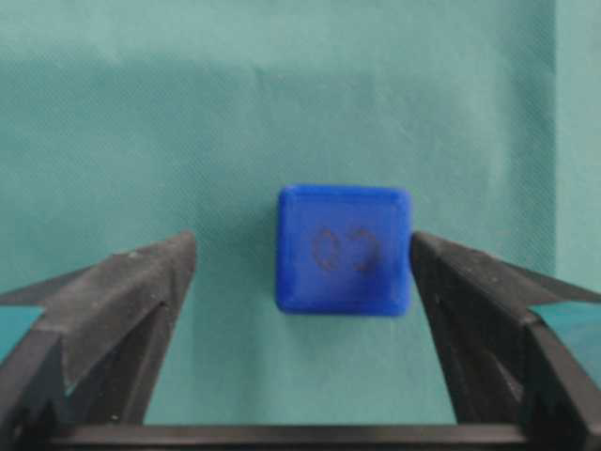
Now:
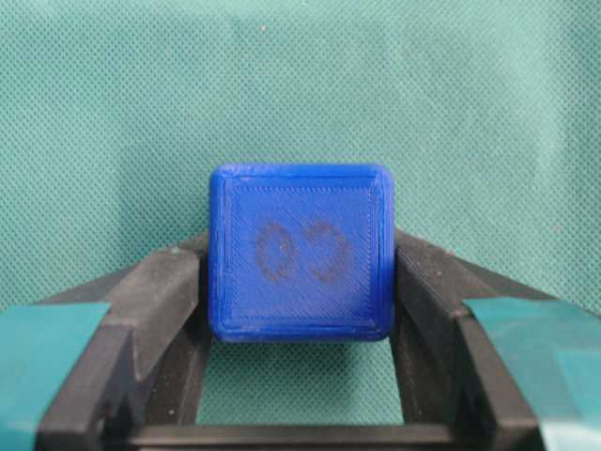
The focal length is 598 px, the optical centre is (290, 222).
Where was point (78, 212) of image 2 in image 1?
[140, 219]
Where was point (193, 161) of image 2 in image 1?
[229, 181]
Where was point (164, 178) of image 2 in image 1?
[207, 193]
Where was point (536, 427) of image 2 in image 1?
on the gripper
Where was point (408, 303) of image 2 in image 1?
on the gripper
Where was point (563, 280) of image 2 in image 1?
hidden
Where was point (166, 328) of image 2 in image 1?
on the gripper
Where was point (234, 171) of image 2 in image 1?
moved
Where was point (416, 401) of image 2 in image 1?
on the gripper
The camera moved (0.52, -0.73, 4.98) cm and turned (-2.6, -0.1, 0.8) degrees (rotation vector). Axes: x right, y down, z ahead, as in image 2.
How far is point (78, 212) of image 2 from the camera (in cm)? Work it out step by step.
Same point in image 1: (140, 219)
Lens distortion: small
Without the rotation = (140, 219) rotated by (2.6, 0.1, -0.8) degrees = (141, 194)
Disparity in x = 141 − 78 = 63 px
Pixels from centre = 141 − 290 = -149 px
Depth = (focal length × move right − pixels from centre × move ahead) / disparity = (598 × 0.52 − (-149) × 4.98) / 63 = (310.96 − (-742.02)) / 63 = 1052.98 / 63 = 16.7 cm
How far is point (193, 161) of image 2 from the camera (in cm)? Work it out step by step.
Same point in image 1: (229, 181)
Lens distortion: small
Without the rotation = (229, 181) rotated by (2.6, 0.1, -0.8) degrees = (229, 154)
Disparity in x = 229 − 193 = 36 px
Pixels from centre = 229 − 290 = -61 px
Depth = (focal length × move right − pixels from centre × move ahead) / disparity = (598 × 0.52 − (-61) × 4.98) / 36 = (310.96 − (-303.78)) / 36 = 614.74 / 36 = 17.1 cm
